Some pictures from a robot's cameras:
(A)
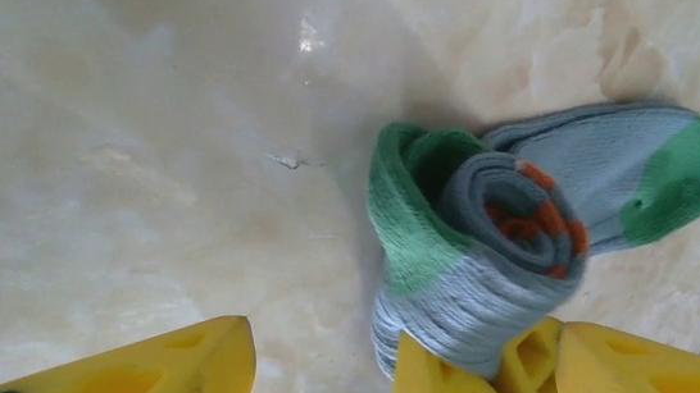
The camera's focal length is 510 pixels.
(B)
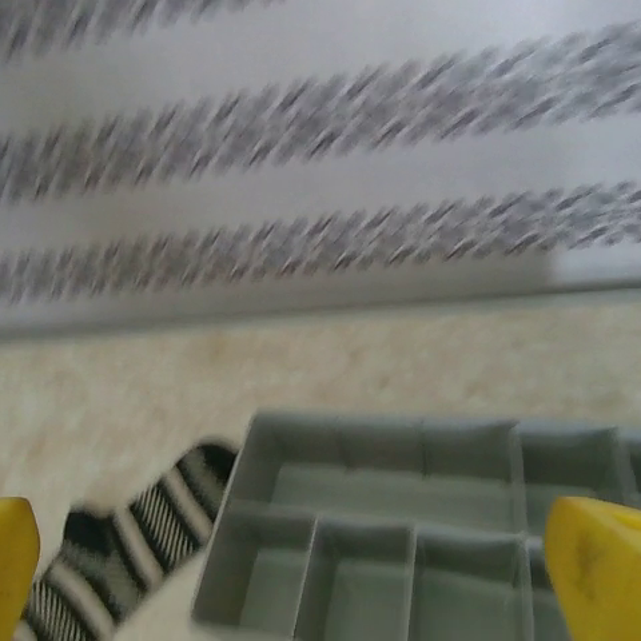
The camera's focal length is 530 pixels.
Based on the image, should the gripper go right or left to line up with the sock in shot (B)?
left
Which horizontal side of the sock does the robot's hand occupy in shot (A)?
left
